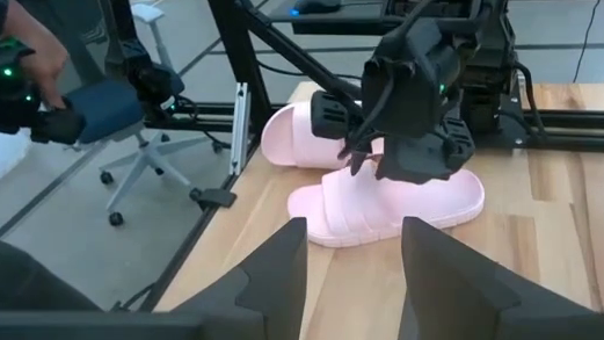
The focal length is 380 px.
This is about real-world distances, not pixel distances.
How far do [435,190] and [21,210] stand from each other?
94.96 inches

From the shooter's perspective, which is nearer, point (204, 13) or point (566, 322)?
point (566, 322)

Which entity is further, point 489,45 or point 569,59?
point 569,59

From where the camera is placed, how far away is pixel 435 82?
10.06 inches

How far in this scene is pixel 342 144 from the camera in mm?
537

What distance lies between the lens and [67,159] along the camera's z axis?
246.6 centimetres

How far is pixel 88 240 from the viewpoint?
6.067 ft

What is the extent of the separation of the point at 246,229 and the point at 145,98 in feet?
1.290

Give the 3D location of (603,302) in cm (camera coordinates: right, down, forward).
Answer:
(30.2, 13.3, 35.7)

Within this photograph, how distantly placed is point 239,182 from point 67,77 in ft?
5.592

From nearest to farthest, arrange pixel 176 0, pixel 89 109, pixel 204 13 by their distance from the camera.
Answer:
pixel 89 109 < pixel 204 13 < pixel 176 0

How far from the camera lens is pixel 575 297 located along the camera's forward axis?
36.6cm

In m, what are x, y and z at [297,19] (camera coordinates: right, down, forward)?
(-0.011, -0.384, 0.948)

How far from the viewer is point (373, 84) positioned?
0.282 meters

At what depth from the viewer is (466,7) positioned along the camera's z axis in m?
0.274

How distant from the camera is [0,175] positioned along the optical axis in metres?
2.376

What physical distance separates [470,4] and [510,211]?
29.3 centimetres

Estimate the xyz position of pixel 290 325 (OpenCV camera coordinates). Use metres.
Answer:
(-0.002, 0.032, 0.077)

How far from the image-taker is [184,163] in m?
2.149

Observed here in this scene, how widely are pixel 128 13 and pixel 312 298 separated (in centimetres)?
61.7

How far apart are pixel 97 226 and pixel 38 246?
288mm

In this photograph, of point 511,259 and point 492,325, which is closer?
point 492,325

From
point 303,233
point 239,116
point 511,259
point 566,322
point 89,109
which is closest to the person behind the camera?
point 566,322
